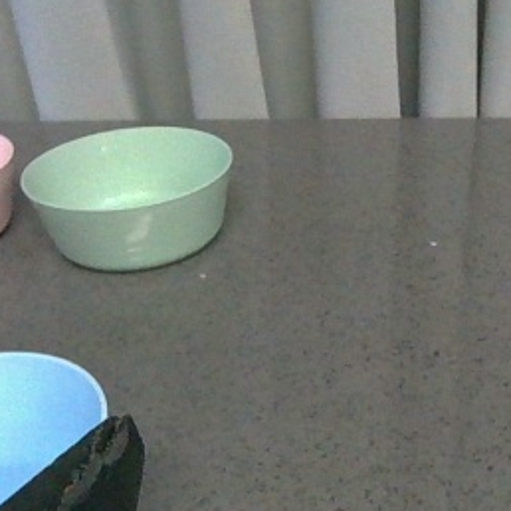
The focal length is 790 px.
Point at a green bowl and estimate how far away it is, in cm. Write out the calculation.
Location: (163, 214)
Endpoints: (37, 210), (226, 187)
Apparent size = √((226 − 37)² + (210 − 187)²) = 190 px
Real size ≈ 10.1 cm
Depth = focal length × real size ÷ apparent size = 790 × 10.1 ÷ 190 = 42.0 cm
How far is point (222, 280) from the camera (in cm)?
43.2
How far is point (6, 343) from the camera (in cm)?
38.4
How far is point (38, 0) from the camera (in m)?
0.61
